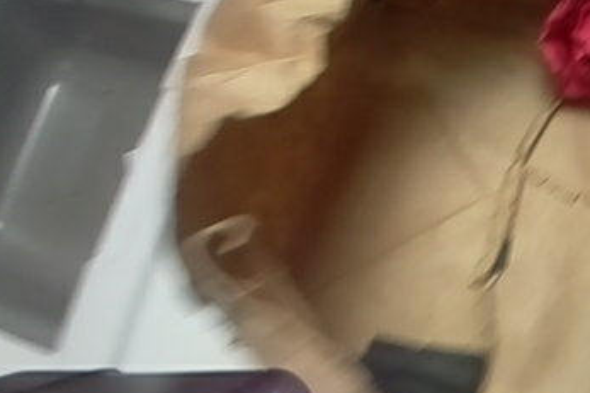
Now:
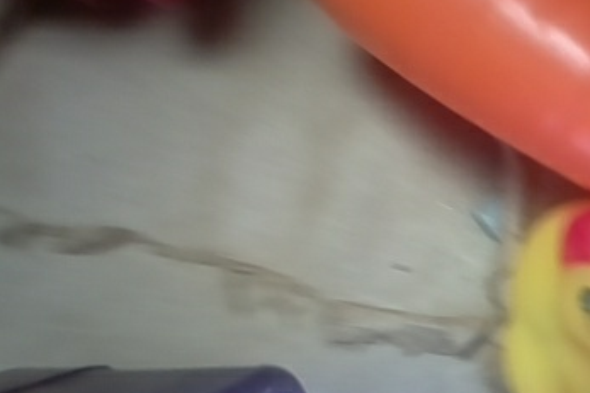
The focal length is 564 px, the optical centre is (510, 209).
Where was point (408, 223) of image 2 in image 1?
out of view
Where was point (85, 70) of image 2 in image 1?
[586, 130]
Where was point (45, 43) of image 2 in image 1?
[567, 117]
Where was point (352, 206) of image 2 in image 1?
out of view
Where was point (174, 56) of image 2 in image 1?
out of view
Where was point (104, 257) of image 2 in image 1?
out of view
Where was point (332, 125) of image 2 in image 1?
out of view
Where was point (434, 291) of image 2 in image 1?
out of view
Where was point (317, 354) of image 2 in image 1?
out of view
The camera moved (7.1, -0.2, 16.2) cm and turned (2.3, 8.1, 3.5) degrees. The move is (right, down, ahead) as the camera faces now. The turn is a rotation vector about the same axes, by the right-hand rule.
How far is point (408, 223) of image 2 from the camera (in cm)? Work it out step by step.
Match in image 1: out of view, so can't triangulate
Depth ≈ 9.4 cm
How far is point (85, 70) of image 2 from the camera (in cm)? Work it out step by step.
Match in image 1: (586, 130)
Lens distortion: too large to triangulate
Depth ≈ 9.3 cm
